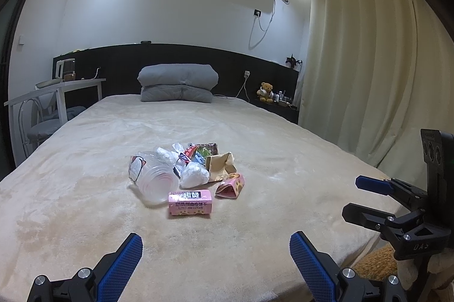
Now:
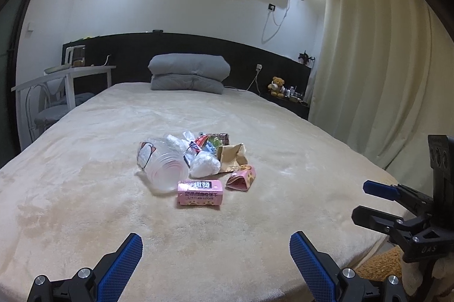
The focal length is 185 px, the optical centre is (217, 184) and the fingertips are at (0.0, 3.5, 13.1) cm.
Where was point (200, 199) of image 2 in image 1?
[190, 208]
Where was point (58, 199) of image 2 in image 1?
[55, 214]
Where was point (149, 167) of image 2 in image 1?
[141, 180]
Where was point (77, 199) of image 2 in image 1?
[73, 213]
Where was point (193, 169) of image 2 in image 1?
[182, 180]
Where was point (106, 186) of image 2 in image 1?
[100, 200]
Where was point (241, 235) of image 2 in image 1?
[232, 241]
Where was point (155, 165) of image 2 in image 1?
[146, 178]
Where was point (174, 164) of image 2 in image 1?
[164, 176]
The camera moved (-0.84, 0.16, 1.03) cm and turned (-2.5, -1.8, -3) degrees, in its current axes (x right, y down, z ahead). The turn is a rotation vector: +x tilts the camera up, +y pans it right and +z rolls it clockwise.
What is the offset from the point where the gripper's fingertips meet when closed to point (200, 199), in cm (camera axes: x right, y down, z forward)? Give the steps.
Match in image 1: (190, 208)
Lens distortion: small
With the camera's turn undone = (190, 208) rotated by (2.5, 1.8, 3) degrees = (195, 198)
Parallax in x = 195 - 200 = -5 px, too small to triangulate
Estimated depth ≈ 26.2 cm
Right of the camera = (x - centre x) · depth / focal length = (200 - 217) · 26.2 / 185 = -2.4 cm
Down from the camera = (y - centre y) · depth / focal length = (199 - 184) · 26.2 / 185 = 2.1 cm
From the fingertips = (right, down, depth) - fingertips = (-2.4, 2.1, 26.2) - (0.0, 3.5, 13.1) = (-2.4, -1.4, 13.1) cm
Is that point where the fingertips would close? no
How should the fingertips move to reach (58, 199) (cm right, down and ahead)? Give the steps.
Match in image 1: (55, 214)
Lens distortion: too large to triangulate
Estimated depth ≈ 19.7 cm
Right of the camera ≈ -23.3 cm
Down from the camera ≈ 2.3 cm
From the fingertips = (right, down, depth) - fingertips = (-23.3, 2.3, 19.7) - (0.0, 3.5, 13.1) = (-23.3, -1.2, 6.6) cm
Is that point where the fingertips would close? no
